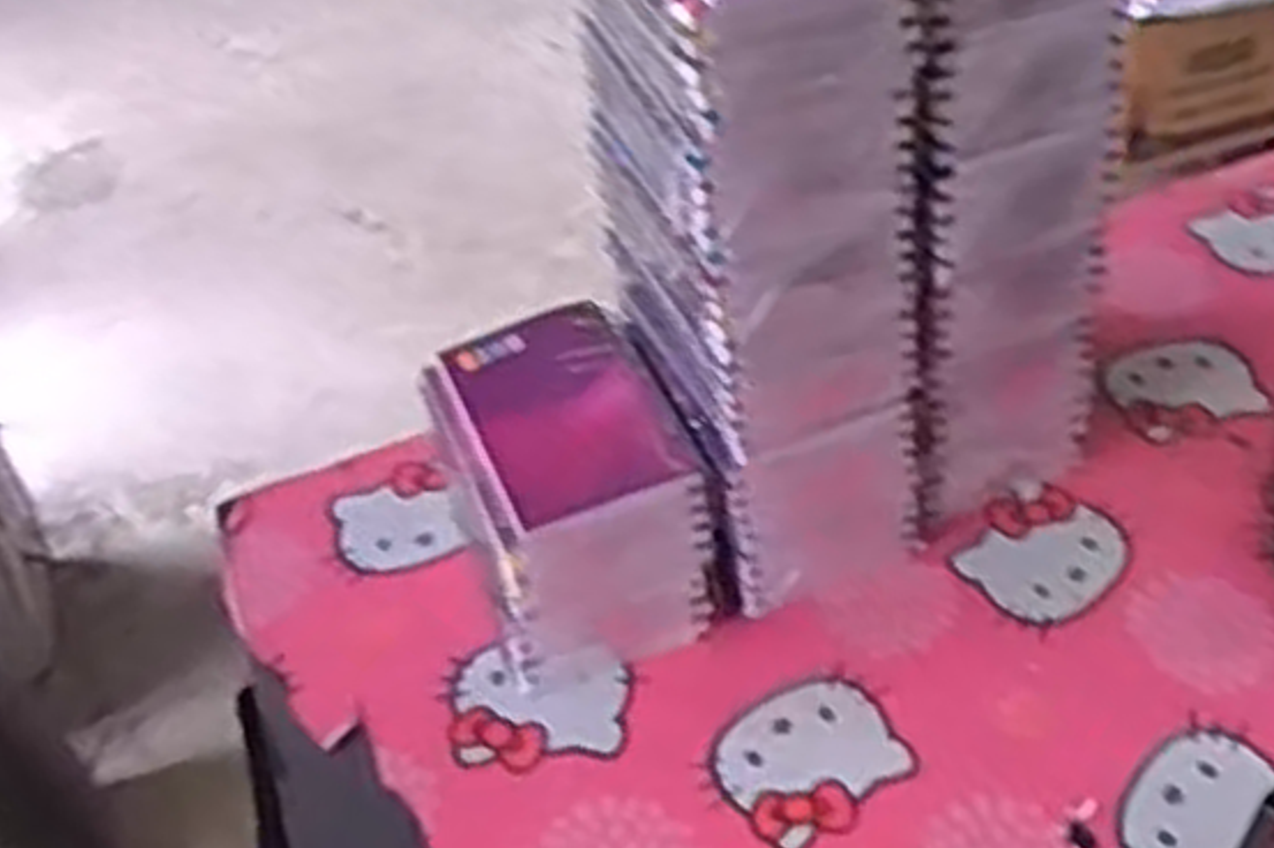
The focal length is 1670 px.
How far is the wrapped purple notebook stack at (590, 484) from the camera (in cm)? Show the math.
Endpoints: (528, 316), (642, 658)
Actual size ≈ 16.6 cm
Apparent size = √((642 − 528)² + (658 − 316)²) = 360 px
Depth = focal length × actual size / apparent size = 1670 × 16.6 / 360 = 77.0 cm
